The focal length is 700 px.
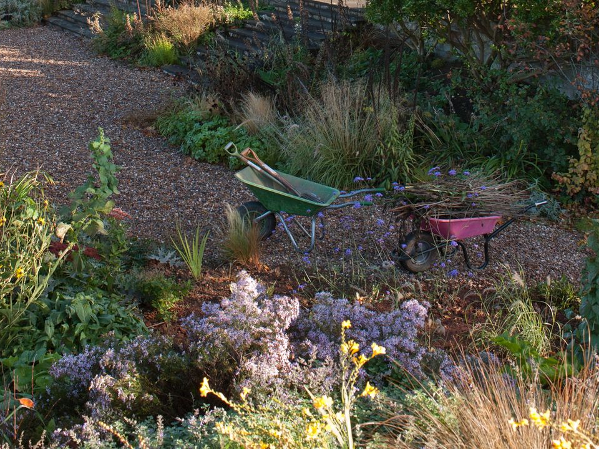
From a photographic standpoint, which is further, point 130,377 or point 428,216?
point 428,216

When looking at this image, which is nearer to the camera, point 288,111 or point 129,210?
point 129,210

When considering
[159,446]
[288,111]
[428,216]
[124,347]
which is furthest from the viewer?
[288,111]

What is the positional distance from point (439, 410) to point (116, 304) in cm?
195

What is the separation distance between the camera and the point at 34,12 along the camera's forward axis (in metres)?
13.3

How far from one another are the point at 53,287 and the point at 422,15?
512cm

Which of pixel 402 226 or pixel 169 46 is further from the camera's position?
pixel 169 46

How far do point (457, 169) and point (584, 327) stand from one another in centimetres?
264

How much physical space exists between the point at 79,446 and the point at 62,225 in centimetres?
156

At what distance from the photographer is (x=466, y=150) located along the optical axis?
653 centimetres

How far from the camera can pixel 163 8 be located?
35.9ft

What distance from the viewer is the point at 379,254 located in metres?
4.89

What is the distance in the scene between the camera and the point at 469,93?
22.3 ft

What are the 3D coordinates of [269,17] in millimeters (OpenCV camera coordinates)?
(-439, -3074, 10393)

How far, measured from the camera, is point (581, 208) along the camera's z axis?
19.6 ft

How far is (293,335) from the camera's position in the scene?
3.46 meters

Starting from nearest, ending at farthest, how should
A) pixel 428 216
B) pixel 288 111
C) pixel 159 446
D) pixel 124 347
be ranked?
pixel 159 446, pixel 124 347, pixel 428 216, pixel 288 111

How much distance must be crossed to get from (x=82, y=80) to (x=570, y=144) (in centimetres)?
626

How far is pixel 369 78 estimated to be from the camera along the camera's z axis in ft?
23.1

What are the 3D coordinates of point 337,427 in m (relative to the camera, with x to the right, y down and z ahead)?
(0.12, 0.66, 2.29)

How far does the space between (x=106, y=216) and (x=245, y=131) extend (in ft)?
8.50

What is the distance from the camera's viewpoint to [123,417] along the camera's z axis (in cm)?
273

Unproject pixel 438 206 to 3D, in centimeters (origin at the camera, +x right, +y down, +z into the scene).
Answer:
(90, -11, 454)
